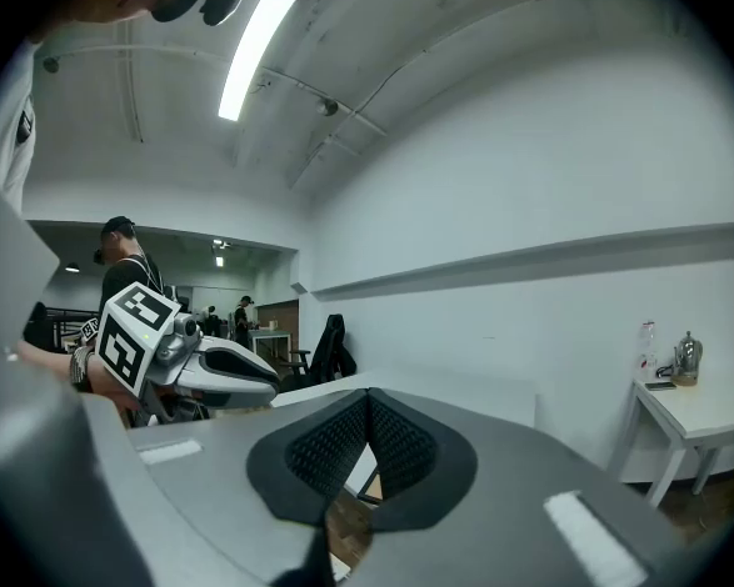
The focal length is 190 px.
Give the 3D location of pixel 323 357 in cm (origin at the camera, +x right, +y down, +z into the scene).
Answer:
(-42.7, 62.3, 175.5)

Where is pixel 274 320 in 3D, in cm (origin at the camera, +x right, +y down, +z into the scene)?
(-243.6, 69.8, 468.0)

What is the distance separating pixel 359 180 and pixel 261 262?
4.74 m

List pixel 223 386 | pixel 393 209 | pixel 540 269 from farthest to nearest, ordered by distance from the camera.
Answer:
pixel 393 209 > pixel 540 269 > pixel 223 386

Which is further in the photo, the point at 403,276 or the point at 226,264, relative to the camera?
the point at 226,264

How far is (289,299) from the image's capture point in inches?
139.41

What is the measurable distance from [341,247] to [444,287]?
1290 mm

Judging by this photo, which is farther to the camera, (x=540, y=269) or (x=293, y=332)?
(x=293, y=332)

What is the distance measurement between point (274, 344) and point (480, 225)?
4656 mm

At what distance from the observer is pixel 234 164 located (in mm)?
2089

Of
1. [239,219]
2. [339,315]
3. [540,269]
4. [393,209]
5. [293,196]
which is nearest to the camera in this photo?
[540,269]

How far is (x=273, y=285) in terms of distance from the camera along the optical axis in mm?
4578

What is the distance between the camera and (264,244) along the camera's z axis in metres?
2.46

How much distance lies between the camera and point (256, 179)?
2.36 metres

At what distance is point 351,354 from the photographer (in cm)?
208.7

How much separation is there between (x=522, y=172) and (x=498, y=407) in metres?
1.23

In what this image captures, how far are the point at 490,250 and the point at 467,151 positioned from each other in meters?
0.75

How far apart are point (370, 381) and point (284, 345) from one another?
3.29 metres

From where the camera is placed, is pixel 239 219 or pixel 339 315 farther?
pixel 239 219

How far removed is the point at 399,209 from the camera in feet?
4.94

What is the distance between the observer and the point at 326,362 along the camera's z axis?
1.72m

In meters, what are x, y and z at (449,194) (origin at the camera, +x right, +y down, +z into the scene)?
(0.564, -0.690, 1.155)

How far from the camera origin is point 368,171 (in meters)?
1.89
